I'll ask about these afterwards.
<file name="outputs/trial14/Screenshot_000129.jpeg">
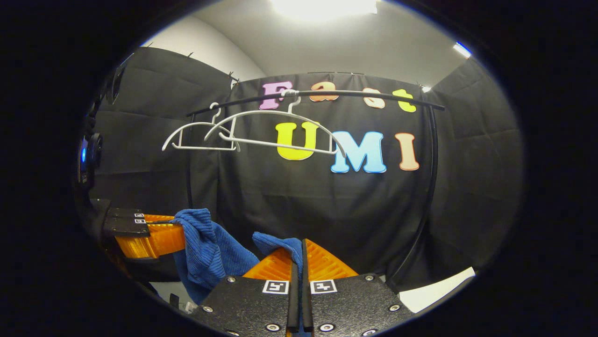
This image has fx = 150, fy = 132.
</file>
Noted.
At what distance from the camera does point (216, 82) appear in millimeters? Point (216, 82) sits about 954 millimetres away.
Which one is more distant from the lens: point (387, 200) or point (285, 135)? Looks like point (285, 135).
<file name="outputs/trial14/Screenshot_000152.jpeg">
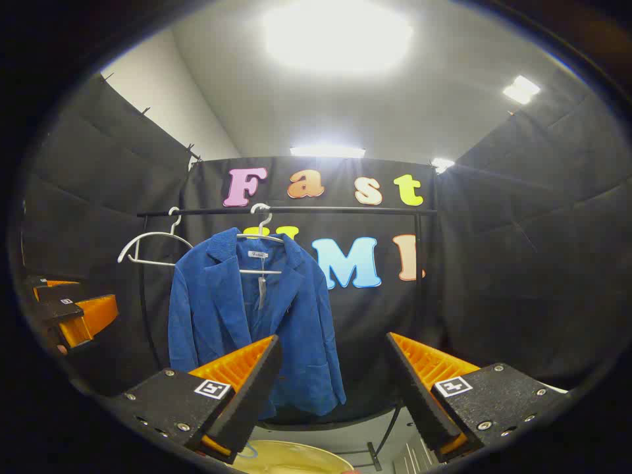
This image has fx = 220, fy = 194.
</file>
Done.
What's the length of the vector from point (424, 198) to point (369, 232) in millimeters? Just about 485 millimetres.
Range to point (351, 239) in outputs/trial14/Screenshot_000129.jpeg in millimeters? Roughly 853 millimetres from the viewpoint.
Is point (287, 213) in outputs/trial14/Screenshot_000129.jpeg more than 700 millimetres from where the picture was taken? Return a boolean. True
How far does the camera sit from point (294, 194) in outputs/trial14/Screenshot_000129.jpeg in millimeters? About 940 millimetres from the camera.
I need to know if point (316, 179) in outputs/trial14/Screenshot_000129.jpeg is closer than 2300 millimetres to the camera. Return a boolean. True
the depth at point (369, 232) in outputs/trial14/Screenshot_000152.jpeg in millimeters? Somewhere near 1137 millimetres.
